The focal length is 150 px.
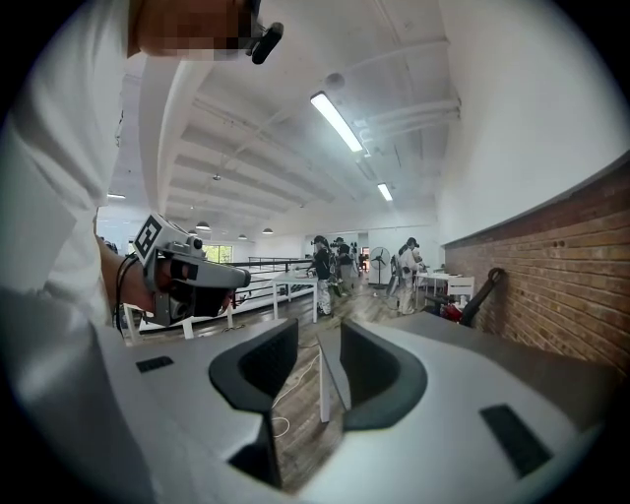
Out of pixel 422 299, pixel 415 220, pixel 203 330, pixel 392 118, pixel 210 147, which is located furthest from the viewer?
pixel 415 220

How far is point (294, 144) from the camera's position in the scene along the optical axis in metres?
2.775

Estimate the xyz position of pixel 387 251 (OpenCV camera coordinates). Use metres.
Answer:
(2.394, 0.136, 4.885)

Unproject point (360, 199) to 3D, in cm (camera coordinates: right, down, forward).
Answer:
(159.8, -181.5, 533.6)

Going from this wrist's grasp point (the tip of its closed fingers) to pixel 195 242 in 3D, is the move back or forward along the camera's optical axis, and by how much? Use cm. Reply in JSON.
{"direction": "forward", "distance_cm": 10.2}

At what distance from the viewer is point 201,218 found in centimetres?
548.4

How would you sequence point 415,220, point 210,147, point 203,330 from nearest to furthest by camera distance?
point 203,330 → point 210,147 → point 415,220

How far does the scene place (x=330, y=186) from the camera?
489.3cm

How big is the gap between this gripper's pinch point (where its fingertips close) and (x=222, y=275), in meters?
0.126

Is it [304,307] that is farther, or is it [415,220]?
[415,220]

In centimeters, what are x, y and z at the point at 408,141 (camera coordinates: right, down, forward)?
(161.5, -191.5, 210.1)

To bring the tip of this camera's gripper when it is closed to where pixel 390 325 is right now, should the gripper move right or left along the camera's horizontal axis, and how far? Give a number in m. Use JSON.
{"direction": "right", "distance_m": 0.439}

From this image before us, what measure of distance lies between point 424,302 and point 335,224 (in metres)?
3.880

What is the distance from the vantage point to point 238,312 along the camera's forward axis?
2593mm

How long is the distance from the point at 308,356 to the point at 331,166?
4125 millimetres

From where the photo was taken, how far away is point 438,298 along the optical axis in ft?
3.980

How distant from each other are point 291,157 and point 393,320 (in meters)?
3.693

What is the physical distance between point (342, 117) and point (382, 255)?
172.69 inches

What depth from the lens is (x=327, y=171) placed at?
3793 millimetres

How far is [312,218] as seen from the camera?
18.559 feet

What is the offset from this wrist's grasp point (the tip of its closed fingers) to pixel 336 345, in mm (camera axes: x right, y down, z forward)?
(92, 408, 522)

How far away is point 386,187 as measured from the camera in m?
3.484

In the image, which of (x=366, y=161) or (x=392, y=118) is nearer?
(x=392, y=118)

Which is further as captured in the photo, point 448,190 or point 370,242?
point 370,242

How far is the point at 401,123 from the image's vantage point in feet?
4.550

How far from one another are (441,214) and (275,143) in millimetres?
4514

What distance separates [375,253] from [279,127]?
463.6cm
